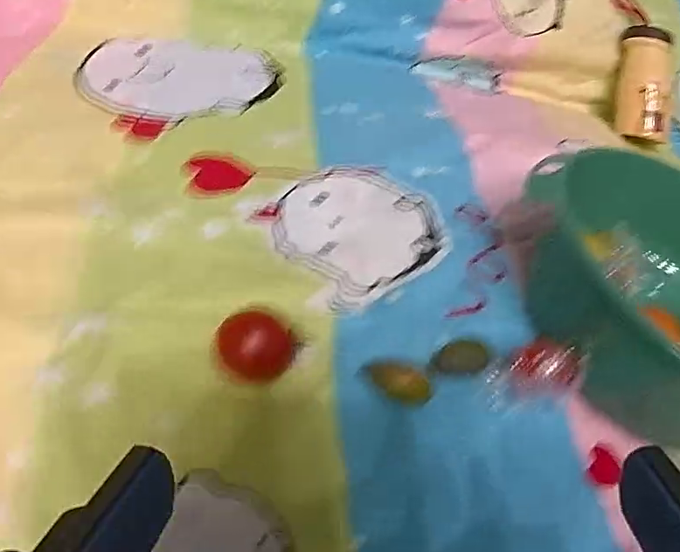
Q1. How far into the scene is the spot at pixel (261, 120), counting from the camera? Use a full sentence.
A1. From the lens, the spot at pixel (261, 120) is about 37.4cm away.

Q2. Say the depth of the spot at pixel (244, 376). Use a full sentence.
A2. Relative to the camera, the spot at pixel (244, 376) sits at a depth of 21.5cm.

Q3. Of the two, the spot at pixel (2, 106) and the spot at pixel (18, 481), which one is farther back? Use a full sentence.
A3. Of the spot at pixel (2, 106) and the spot at pixel (18, 481), the one sitting further away is the spot at pixel (2, 106).

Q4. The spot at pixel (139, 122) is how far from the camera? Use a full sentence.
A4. Relative to the camera, the spot at pixel (139, 122) sits at a depth of 33.7cm.

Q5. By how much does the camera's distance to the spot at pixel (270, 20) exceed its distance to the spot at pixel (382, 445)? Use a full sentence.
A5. The depth of the spot at pixel (270, 20) minus the depth of the spot at pixel (382, 445) comes out to 27.7cm.

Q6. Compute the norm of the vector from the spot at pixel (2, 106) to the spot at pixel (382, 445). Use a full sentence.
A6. The 3D distance between the spot at pixel (2, 106) and the spot at pixel (382, 445) comes to 34.1cm.

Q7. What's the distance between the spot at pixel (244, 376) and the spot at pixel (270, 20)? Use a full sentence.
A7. The distance of the spot at pixel (244, 376) from the spot at pixel (270, 20) is about 40.7cm.

